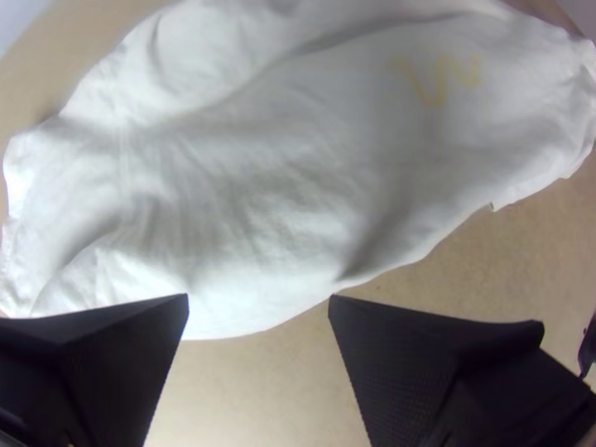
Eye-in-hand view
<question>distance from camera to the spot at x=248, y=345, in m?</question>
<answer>0.140</answer>
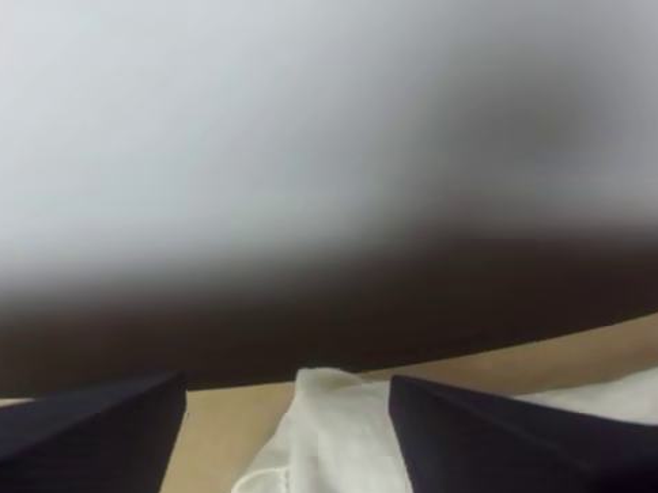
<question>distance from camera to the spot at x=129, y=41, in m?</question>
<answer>0.160</answer>
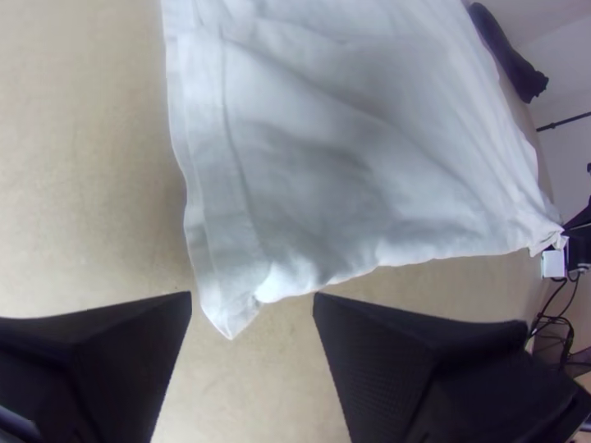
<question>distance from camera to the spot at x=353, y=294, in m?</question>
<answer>0.159</answer>
